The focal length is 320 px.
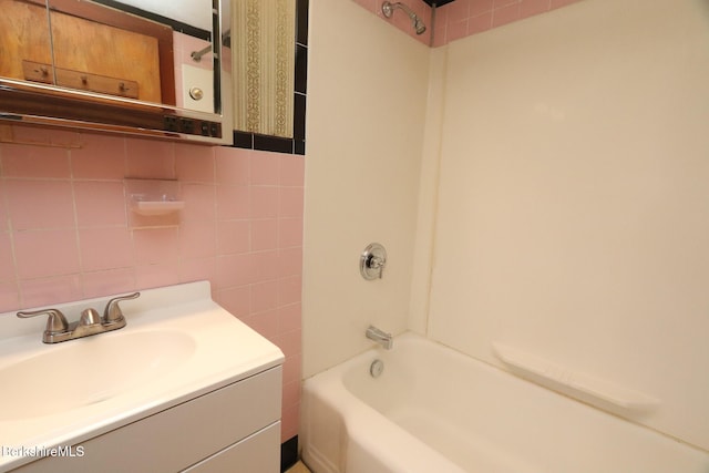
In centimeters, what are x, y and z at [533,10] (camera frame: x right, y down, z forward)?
(74, -94, 131)

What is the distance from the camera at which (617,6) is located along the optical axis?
1.12m

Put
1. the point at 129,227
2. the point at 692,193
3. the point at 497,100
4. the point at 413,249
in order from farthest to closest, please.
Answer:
1. the point at 413,249
2. the point at 497,100
3. the point at 692,193
4. the point at 129,227

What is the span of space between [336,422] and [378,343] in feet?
1.70

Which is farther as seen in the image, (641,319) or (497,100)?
(497,100)

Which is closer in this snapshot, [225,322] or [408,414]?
[225,322]

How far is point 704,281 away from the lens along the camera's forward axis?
3.46 feet

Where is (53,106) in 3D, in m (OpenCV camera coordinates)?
(-0.59, -0.26, 0.62)

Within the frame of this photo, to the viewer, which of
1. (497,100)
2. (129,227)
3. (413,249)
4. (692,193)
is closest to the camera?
(129,227)

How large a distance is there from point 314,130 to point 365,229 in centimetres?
51

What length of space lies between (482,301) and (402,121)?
0.98m

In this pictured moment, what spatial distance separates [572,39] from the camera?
48.1 inches

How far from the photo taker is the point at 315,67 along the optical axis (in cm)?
117

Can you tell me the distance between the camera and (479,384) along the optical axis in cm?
156

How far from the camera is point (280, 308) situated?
4.09 ft

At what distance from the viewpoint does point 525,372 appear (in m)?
1.43

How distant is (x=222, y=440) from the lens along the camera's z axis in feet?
2.28

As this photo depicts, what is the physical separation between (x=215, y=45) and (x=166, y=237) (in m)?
0.55

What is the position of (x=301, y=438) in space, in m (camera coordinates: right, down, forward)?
(-0.23, 0.89, 1.39)

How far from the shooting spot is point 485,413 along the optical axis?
5.02ft

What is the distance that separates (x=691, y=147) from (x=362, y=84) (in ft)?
3.84

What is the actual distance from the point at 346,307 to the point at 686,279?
4.13 feet

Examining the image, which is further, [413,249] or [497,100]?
[413,249]
